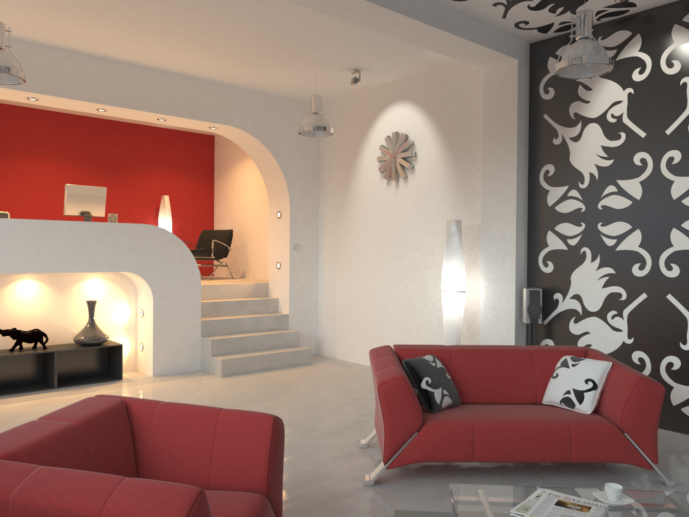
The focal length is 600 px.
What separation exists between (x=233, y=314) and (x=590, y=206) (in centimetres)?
454

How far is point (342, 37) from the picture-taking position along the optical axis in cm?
573

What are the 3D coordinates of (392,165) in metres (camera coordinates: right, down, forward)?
(0.58, -1.11, 7.18)

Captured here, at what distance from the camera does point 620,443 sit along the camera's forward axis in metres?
3.66

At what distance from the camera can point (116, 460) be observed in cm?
254

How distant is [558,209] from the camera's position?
562cm

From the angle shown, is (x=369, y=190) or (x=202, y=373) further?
(x=369, y=190)

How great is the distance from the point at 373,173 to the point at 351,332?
209 cm

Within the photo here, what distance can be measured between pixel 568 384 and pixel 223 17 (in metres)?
4.14

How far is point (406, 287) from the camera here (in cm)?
710

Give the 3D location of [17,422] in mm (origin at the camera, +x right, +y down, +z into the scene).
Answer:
(-2712, 1360, 4954)

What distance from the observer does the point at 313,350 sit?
8.33m

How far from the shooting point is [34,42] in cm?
594

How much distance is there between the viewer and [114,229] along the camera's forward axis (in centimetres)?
650

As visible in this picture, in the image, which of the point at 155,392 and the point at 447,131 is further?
the point at 447,131

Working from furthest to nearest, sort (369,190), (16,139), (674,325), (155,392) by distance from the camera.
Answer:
1. (16,139)
2. (369,190)
3. (155,392)
4. (674,325)

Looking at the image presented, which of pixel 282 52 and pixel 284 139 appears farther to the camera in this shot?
pixel 284 139

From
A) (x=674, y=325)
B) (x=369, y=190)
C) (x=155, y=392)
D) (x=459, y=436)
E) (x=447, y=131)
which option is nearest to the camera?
(x=459, y=436)

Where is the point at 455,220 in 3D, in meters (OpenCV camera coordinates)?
(1.12, -0.38, 6.04)

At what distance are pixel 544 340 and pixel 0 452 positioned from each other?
190 inches

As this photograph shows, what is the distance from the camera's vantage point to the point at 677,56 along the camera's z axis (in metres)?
4.84

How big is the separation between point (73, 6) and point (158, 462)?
13.6 feet

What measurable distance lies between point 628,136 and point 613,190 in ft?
1.54
